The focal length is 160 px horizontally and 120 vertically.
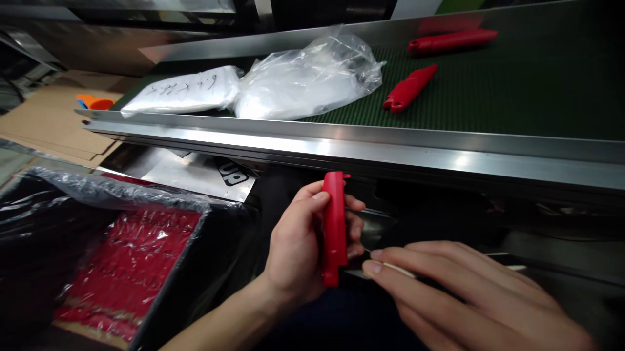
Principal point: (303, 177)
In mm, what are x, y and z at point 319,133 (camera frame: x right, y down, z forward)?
(24, -86, 231)

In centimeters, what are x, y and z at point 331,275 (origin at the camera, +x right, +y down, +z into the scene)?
(2.2, 10.4, 12.3)

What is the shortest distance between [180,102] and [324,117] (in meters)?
0.283

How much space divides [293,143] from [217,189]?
0.404 m

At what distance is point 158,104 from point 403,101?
42.6cm

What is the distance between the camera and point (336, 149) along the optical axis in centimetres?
22.6

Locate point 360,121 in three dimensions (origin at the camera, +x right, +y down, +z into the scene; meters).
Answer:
(0.093, -0.118, 0.250)

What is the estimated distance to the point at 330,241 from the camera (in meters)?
0.133

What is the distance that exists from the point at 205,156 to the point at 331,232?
0.604 metres

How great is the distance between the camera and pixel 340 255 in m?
0.126

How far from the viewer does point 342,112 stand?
10.41 inches

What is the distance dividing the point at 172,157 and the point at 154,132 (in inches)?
13.50

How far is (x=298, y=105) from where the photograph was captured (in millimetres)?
266

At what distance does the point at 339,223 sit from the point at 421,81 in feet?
0.967

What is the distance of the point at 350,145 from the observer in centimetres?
22.3

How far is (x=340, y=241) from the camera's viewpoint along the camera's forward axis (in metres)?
0.130

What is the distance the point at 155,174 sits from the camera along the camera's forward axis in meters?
0.576

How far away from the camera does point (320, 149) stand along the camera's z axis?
23.2 centimetres
